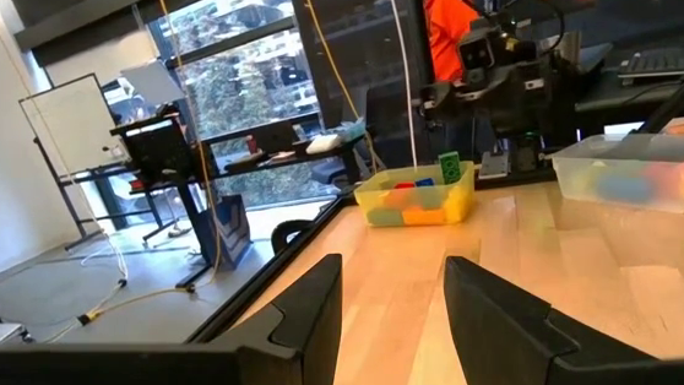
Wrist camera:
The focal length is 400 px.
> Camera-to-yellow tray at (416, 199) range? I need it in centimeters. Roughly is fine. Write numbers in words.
sixty-two centimetres
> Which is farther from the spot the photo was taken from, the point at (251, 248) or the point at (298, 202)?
the point at (298, 202)
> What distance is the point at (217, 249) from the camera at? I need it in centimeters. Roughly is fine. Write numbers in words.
three hundred five centimetres
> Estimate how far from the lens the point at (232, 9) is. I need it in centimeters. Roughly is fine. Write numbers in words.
three hundred fifty-five centimetres
